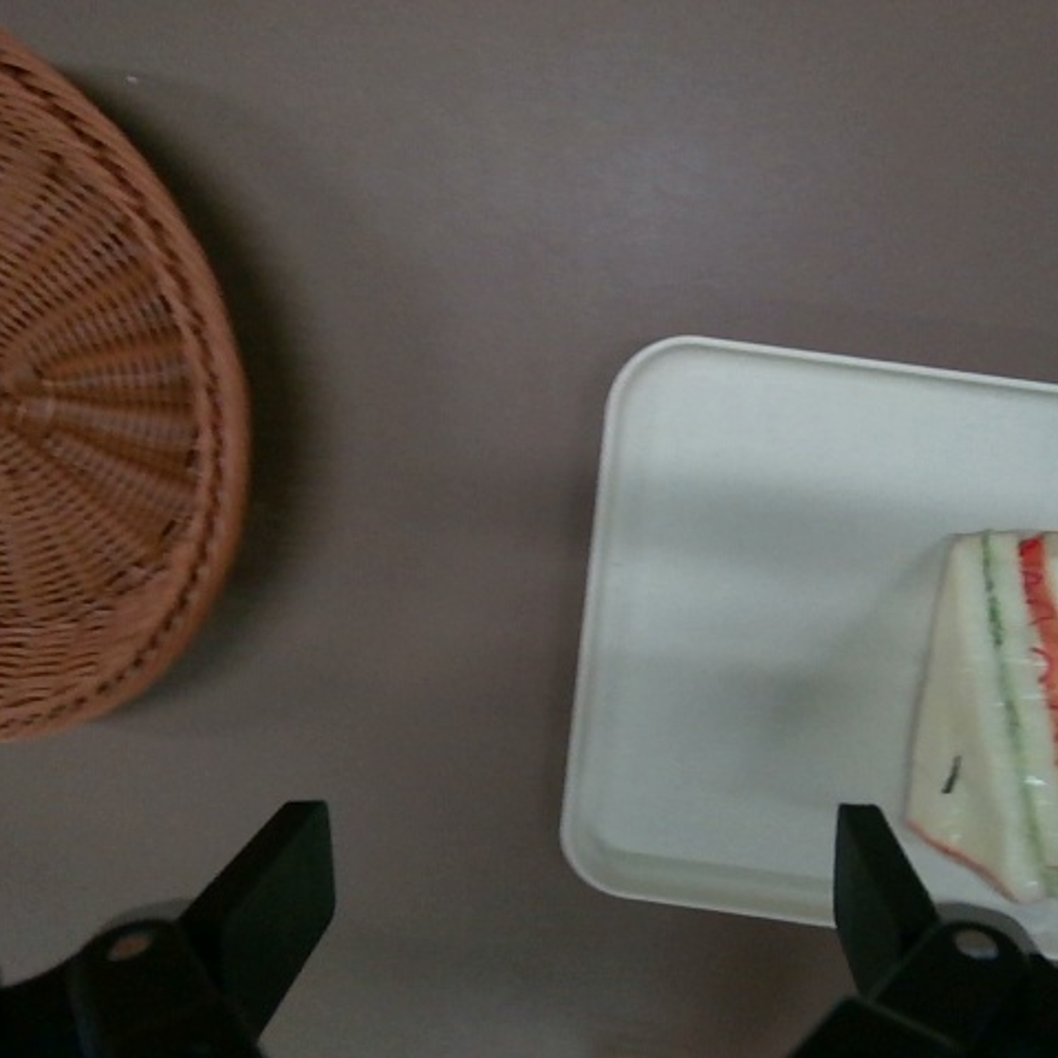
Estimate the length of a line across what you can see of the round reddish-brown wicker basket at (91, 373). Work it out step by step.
Real span ≈ 23.4 cm
Edges: (95, 109), (95, 715)
Apparent span = 715 - 109 = 606 px
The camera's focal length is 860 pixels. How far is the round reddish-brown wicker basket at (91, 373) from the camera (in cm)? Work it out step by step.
Depth = focal length · real span / apparent span = 860 · 23.4 / 606 = 33.2 cm
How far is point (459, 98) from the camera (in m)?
0.341
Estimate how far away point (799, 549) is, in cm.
37.6
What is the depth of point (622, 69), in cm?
33.5
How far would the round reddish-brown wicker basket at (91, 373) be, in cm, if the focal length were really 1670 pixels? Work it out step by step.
Depth = focal length · real span / apparent span = 1670 · 23.4 / 606 = 64.5 cm
